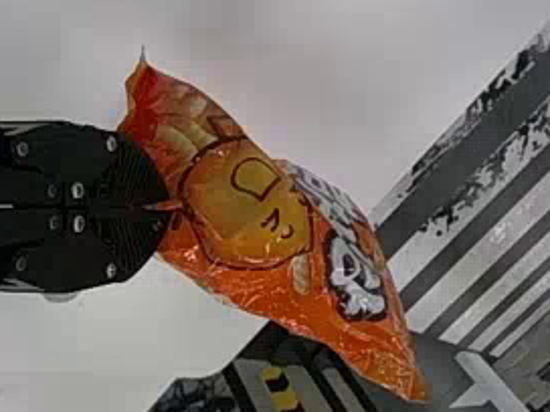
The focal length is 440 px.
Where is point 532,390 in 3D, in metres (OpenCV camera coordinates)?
(4.024, 2.894, 6.577)

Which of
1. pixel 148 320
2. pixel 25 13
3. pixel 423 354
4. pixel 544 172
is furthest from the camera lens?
pixel 423 354

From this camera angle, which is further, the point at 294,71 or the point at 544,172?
the point at 544,172

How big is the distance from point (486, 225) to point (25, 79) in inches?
112.05

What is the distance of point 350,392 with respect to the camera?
2.73 metres

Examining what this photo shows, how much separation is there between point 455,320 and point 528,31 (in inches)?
137.04

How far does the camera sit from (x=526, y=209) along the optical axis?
287.8cm

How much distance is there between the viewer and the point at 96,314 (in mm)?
485

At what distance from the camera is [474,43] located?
1.646ft

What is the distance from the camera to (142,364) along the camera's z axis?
0.58 metres

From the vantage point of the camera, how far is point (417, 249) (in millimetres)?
2453

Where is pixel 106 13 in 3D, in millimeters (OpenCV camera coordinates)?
(-117, -135, 312)

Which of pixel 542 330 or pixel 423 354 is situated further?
pixel 542 330

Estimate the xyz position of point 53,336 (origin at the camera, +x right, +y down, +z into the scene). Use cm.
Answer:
(-23.2, 13.7, 47.5)

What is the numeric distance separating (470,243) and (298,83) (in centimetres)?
267.1

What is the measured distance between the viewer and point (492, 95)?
74.85 inches

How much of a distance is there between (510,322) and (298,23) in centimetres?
514.1

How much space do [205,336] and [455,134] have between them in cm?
170.0

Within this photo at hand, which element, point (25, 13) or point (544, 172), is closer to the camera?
point (25, 13)

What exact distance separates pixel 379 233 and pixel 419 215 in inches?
10.47

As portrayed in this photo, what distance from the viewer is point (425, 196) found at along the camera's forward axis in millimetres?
2151

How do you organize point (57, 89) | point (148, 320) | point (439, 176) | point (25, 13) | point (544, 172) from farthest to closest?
point (544, 172)
point (439, 176)
point (148, 320)
point (57, 89)
point (25, 13)

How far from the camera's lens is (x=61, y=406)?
1.856ft
